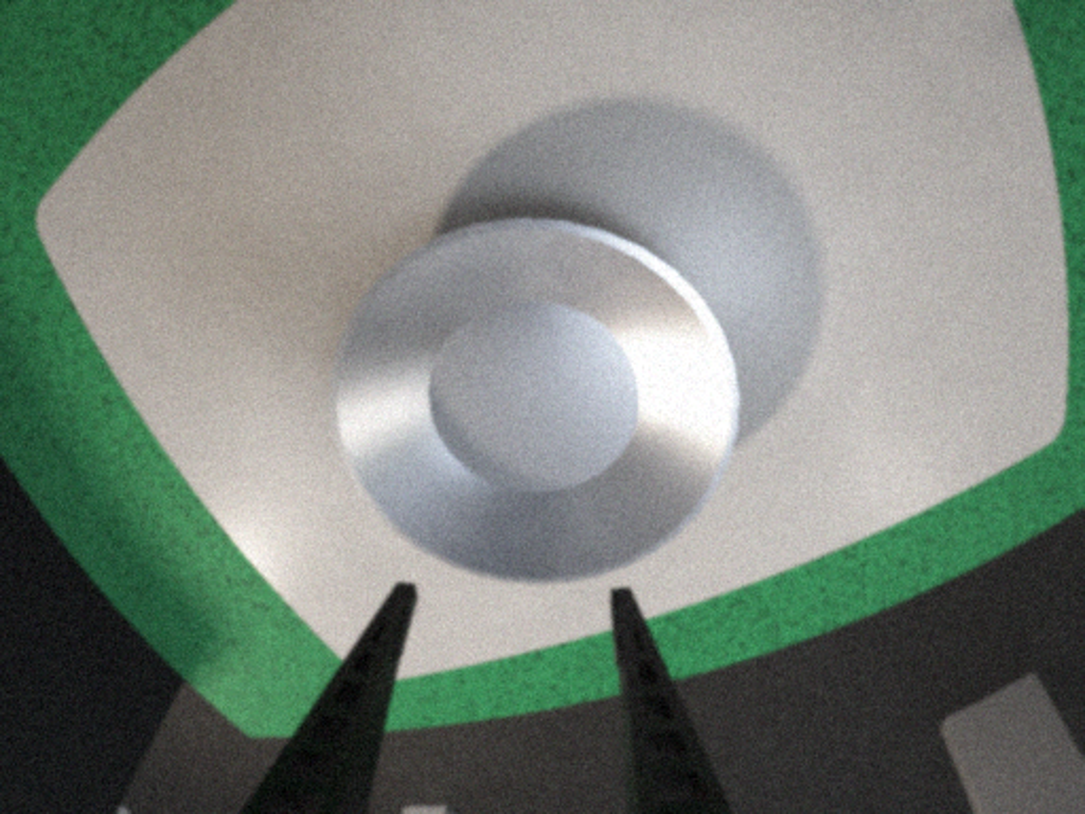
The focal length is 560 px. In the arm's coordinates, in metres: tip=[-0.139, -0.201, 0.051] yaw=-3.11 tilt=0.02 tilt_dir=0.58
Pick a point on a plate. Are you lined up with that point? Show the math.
Plate: at (532, 401)
Where the gripper would land: (535, 401)
Error right in the picture ~ -0.001 m
Error up in the picture ~ 0.000 m
Picture right, in the arm's axes = (cos(yaw), sin(yaw)) = (cos(-3.11), sin(-3.11)) = (-1.000, -0.032)
Picture up, in the arm's axes = (-sin(yaw), cos(yaw)) = (0.032, -1.000)
Move = error right * picture right + error up * picture up = -0.001 * (-1.000, -0.032) + 0.000 * (0.032, -1.000) = (0.001, 0.000) m
Target = tip + move = (-0.139, -0.201) + (0.001, 0.000) = (-0.138, -0.201) m
Distance to move = sqrt(0.001**2 + 0.000**2) = 0.001 m
Lined up (within 0.02 m)? 0.001 < 0.02, so yes
